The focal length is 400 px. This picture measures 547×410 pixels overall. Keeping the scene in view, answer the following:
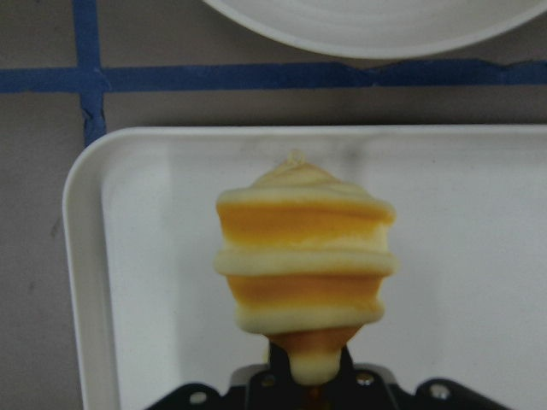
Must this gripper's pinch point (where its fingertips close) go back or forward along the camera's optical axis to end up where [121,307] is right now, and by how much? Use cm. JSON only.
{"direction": "forward", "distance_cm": 2.2}

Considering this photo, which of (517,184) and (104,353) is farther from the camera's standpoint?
(104,353)

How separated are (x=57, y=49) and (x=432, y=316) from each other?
19.6 centimetres

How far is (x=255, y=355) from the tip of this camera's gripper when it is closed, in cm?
3.2

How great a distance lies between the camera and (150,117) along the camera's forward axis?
0.168 metres

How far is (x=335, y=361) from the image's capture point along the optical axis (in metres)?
0.123

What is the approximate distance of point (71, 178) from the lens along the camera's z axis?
0.524ft

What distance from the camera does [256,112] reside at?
164 mm

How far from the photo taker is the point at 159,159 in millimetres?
168

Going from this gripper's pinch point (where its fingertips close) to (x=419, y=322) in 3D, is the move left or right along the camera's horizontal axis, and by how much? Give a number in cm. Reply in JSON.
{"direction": "right", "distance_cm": 5.1}

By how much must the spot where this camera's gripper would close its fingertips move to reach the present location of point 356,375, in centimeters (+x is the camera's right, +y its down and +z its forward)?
(1.2, -0.8, -4.5)

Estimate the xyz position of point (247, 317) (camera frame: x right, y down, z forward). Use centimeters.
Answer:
(-0.8, 3.4, 12.0)

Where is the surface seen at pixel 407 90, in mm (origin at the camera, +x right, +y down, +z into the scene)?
(53, -46, 159)

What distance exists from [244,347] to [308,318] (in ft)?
0.252

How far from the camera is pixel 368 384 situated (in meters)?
0.111

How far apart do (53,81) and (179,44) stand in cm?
5.7

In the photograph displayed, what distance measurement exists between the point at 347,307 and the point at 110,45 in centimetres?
13.9

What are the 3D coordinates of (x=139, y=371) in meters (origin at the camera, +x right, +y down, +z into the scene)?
(-0.064, 0.078, 0.187)

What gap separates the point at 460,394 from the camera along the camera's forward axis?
10.4 centimetres

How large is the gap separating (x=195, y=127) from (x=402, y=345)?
0.430 ft

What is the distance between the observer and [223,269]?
123 mm

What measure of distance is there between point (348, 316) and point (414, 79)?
98 millimetres

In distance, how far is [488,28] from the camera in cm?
12.6

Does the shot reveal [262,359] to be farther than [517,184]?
Yes
